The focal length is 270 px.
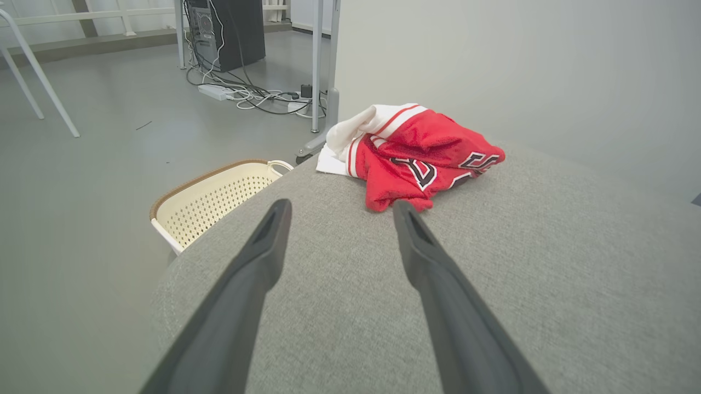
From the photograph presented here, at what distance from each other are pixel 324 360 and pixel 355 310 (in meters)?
0.038

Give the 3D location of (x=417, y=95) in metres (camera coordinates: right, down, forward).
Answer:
(0.196, -0.276, 0.785)

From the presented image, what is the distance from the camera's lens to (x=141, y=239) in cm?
69.6

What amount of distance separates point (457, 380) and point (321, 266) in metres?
0.170

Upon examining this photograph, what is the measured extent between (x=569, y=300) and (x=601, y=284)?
0.126 feet

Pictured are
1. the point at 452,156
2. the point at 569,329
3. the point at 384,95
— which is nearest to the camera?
the point at 569,329

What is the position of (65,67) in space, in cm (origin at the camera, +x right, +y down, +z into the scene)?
(-204.2, -87.9, 178.6)

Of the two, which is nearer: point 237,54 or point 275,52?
point 237,54

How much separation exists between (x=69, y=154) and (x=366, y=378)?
138.4 centimetres

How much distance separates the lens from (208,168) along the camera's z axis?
95.6cm

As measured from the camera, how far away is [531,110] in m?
0.638

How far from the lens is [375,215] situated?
26.1 cm

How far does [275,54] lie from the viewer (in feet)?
7.022

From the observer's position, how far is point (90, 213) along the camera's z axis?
0.756 metres

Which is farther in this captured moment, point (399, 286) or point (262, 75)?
point (262, 75)

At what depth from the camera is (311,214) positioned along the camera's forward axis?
0.874 ft

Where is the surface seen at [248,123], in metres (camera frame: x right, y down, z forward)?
(-0.473, -0.303, 1.236)

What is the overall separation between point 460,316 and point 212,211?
0.708m

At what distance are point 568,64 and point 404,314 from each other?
677 mm

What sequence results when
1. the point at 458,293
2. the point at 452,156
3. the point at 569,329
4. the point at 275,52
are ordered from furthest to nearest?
the point at 275,52 > the point at 452,156 > the point at 569,329 > the point at 458,293

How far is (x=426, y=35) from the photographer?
696mm

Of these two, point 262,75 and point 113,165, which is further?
point 262,75

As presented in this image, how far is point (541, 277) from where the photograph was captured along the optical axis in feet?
0.691
